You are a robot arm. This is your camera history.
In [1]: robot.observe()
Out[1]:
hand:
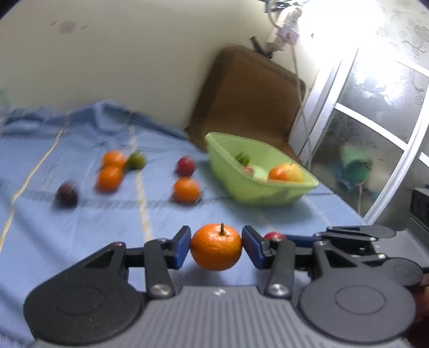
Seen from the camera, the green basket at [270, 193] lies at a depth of 27 cm.
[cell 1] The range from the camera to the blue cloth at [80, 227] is 15 cm.
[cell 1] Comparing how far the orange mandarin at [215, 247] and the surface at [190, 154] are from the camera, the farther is the surface at [190, 154].
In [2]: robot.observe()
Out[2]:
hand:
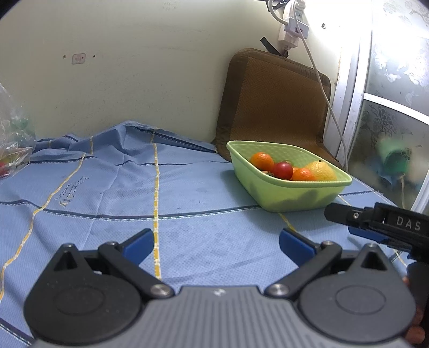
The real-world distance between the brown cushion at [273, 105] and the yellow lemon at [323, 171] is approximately 29 cm.
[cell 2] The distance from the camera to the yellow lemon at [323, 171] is 26 cm.
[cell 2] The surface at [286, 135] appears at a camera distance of 54 cm.
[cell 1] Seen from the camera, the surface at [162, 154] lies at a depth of 34 cm.
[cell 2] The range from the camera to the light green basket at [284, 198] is 23 cm.
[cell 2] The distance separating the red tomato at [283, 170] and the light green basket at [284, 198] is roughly 4 cm.
